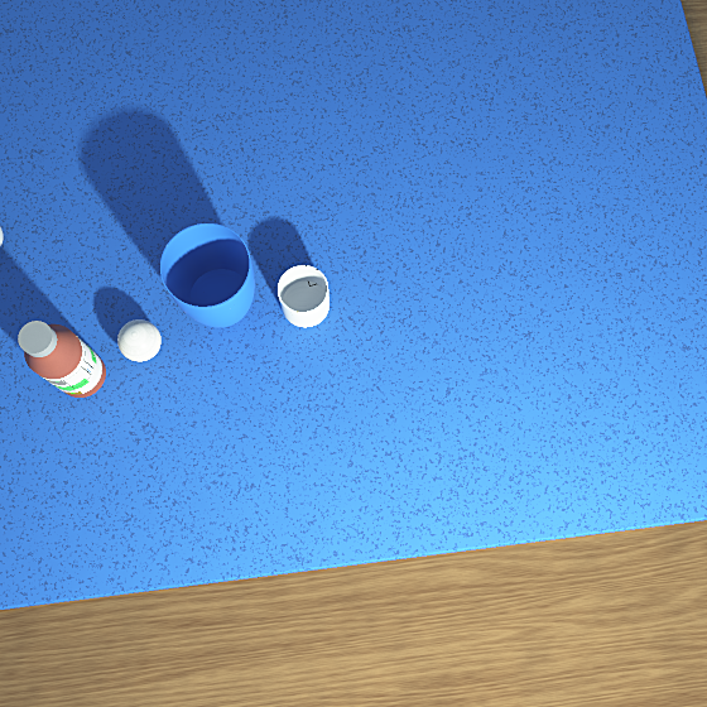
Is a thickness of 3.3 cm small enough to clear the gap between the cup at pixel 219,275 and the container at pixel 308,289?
No.
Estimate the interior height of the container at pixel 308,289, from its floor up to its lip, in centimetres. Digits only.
4.0
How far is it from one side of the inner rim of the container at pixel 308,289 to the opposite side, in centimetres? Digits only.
4.8
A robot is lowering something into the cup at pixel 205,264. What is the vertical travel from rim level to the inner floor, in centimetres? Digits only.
9.2
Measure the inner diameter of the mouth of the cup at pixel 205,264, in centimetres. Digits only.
8.3
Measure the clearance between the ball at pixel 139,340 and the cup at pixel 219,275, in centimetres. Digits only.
3.4
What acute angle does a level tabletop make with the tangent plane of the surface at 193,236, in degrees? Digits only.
89
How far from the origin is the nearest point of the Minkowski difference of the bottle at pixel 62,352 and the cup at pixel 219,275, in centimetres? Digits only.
9.4
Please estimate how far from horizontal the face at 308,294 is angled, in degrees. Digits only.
0
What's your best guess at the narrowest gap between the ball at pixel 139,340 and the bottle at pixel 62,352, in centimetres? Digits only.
2.3
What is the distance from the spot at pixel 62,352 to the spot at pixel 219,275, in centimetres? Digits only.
19.3
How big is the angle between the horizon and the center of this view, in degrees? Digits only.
74
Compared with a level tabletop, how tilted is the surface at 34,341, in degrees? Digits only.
0
